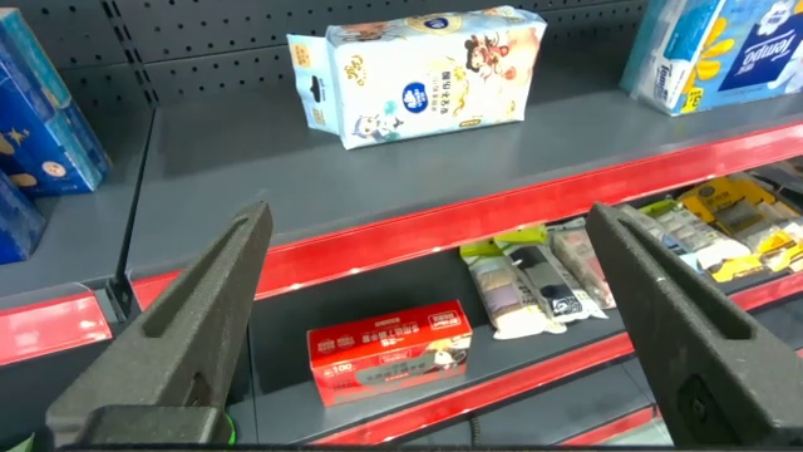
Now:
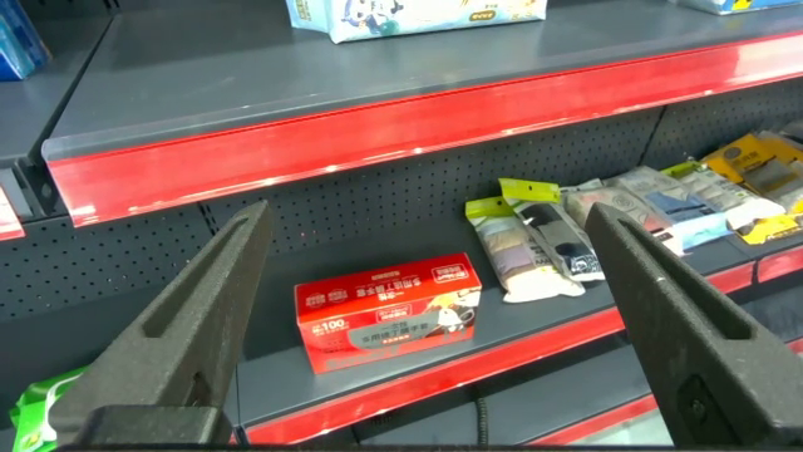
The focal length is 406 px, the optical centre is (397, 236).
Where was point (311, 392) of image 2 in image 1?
[322, 423]
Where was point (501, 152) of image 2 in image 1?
hidden
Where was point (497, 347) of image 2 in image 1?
[486, 381]
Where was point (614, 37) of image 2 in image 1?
[579, 145]
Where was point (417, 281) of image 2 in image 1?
[415, 328]
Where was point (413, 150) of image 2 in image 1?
[411, 255]
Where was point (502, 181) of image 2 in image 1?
hidden
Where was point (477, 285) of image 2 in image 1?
[468, 331]
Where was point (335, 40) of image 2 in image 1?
[346, 147]
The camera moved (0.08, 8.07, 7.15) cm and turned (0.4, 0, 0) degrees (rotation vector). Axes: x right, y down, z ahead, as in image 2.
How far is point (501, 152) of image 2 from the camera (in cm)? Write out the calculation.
Same point in image 1: hidden, so can't triangulate
Depth by eye ≈ 73.0 cm
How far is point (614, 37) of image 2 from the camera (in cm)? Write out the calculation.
Same point in image 1: (579, 145)
Lens distortion: small
With the camera's turn undone = (579, 145) rotated by (-0.4, 0, 0) degrees = (579, 148)
Disparity in y = 148 - 37 = 111 px
Pixels from centre = 148 - 236 = -88 px
Depth = (focal length · move down - pixels from centre · move ahead) / disparity = (406 · 8.07 - (-88) · 7.15) / 111 = (3276.42 - (-629.2)) / 111 = 3905.62 / 111 = 35.2 cm
